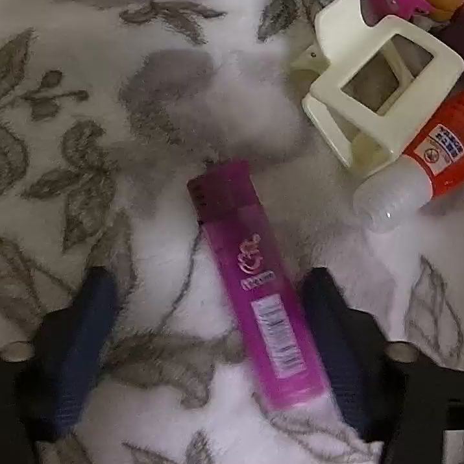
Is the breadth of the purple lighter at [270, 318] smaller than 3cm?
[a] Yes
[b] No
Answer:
a
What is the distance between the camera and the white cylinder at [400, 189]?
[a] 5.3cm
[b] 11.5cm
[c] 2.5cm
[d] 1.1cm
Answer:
b
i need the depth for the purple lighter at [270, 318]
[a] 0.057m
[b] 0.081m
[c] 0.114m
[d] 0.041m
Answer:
c
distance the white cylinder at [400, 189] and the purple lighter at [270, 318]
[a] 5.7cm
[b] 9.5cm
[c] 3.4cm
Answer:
a
